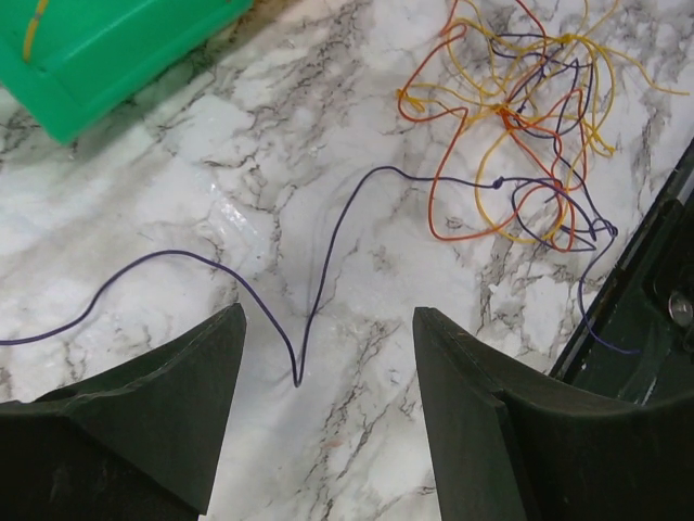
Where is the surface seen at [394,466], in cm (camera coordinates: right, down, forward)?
(2.5, 11.2, 23.6)

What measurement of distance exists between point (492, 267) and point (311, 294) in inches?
5.13

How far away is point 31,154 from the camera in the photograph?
0.630 feet

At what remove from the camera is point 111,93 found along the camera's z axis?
18.0cm

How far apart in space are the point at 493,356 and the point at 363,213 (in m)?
0.167

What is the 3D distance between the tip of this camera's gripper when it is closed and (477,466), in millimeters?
75

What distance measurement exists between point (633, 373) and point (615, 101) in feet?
0.775

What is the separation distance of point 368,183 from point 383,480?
17.0 cm

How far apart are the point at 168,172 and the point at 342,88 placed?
4.65 inches

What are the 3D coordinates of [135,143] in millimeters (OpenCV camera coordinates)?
(-107, -61, 210)

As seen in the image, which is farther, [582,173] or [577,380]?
[582,173]

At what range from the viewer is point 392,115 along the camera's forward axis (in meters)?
0.275

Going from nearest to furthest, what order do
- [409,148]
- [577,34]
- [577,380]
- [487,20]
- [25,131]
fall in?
[25,131], [409,148], [577,380], [487,20], [577,34]

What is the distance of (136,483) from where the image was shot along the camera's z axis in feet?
0.242

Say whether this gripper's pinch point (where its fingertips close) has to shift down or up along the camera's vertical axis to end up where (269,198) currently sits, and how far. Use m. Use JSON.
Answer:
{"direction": "up", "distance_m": 0.056}

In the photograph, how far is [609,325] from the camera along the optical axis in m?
0.325

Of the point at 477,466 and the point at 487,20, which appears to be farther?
the point at 487,20

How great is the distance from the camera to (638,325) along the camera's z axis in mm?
337

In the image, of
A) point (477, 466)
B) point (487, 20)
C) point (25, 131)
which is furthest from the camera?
point (487, 20)

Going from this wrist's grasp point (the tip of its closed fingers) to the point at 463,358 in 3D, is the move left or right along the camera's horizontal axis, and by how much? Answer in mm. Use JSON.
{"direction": "right", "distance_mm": 32}

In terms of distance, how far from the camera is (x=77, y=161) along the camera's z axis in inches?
7.83

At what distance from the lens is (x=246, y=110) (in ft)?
0.776

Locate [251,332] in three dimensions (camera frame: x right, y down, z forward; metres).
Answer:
(-0.051, 0.034, 0.217)

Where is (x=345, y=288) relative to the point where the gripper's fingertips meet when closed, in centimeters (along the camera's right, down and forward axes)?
(0.4, -0.6, 9.3)

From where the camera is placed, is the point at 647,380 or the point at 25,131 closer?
the point at 25,131

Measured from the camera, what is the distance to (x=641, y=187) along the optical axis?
36.9 cm
